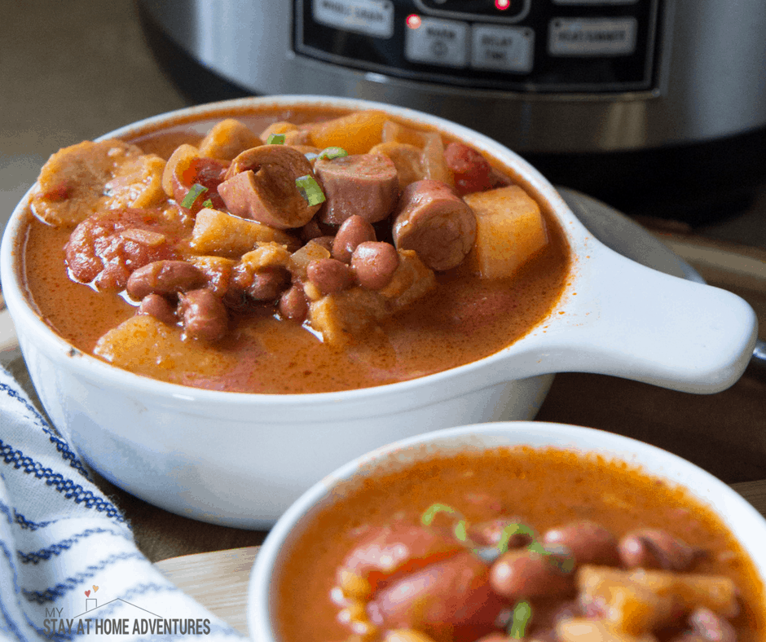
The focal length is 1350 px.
the potato chunk at pixel (653, 595) estimated length: 2.5 cm
the sliced sausage at pixel (268, 186) - width: 2.3 cm
the bowl handle at pixel (644, 327) actual length: 5.4 cm
the potato chunk at pixel (653, 595) depth from viewpoint: 21.6 cm
the bowl handle at pixel (644, 327) to the sliced sausage at pixel (268, 186) dist: 9.2 cm
the stew in bowl at pixel (290, 252) span: 12.8 cm
farther one between the stew in bowl at pixel (290, 252) and the diced tomato piece at pixel (398, 552): The stew in bowl
